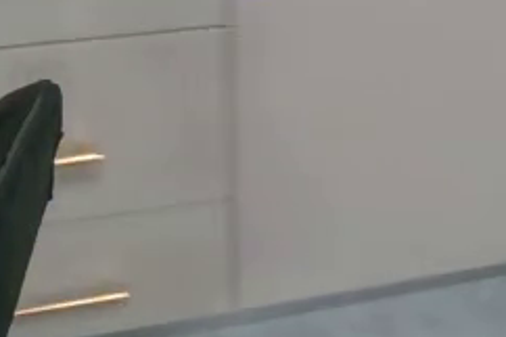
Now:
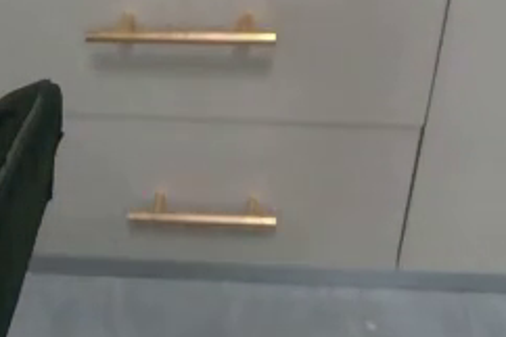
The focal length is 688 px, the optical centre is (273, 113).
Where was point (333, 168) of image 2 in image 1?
[167, 241]
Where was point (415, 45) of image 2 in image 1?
[212, 138]
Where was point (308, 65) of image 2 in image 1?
[131, 167]
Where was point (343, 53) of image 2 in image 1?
[158, 153]
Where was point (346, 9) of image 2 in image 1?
[153, 122]
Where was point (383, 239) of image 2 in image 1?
[220, 288]
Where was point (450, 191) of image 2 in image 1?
[265, 240]
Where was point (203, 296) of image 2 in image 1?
out of view
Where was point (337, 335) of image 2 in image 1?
out of view
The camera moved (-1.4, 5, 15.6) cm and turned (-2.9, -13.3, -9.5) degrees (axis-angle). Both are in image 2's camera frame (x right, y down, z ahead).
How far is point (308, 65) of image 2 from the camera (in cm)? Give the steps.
Same point in image 1: (131, 167)
Lens distortion: small
Corrected for the turn = (131, 167) rotated by (2.9, 13.3, 9.5) degrees = (288, 121)
Shift in y = 121 - 65 = 56 px
Pixels from centre = 121 - 113 = 8 px
Depth = (focal length · move down - pixels from centre · move ahead) / shift = (688 · 5 - 8 · 15.6) / 56 = (3440 - 124.8) / 56 = 3315.2 / 56 = 59.2 cm
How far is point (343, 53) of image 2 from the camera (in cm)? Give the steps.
Same point in image 1: (158, 153)
Lens distortion: small
Corrected for the turn = (158, 153) rotated by (2.9, 13.3, 9.5) degrees = (316, 112)
Shift in y = 112 - 53 = 59 px
Pixels from centre = 112 - 113 = -1 px
Depth = (focal length · move down - pixels from centre · move ahead) / shift = (688 · 5 - (-1) · 15.6) / 59 = (3440 - (-15.6)) / 59 = 3455.6 / 59 = 58.6 cm
